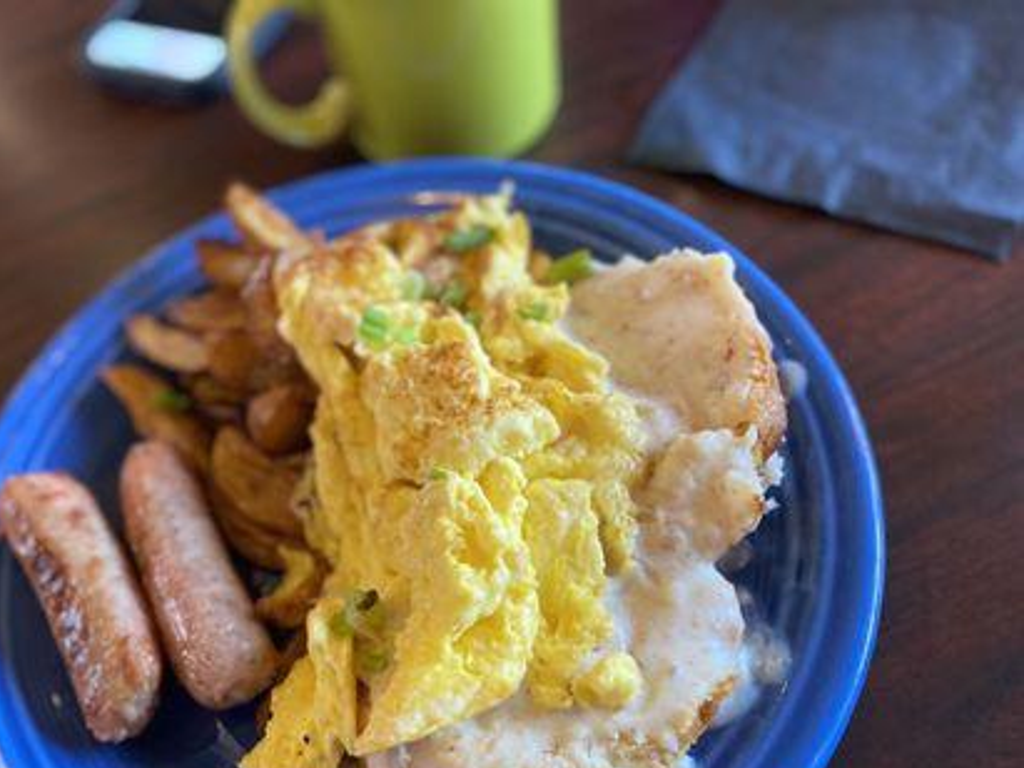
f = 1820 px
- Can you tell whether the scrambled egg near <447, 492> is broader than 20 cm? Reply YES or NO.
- NO
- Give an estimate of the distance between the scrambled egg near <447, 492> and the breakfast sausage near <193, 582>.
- Approximately 8.6 cm.
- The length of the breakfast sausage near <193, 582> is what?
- 7.9 cm, roughly.
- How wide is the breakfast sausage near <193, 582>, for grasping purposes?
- I'd say 2.6 cm.
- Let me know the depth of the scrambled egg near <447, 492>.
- 48.0 cm, roughly.
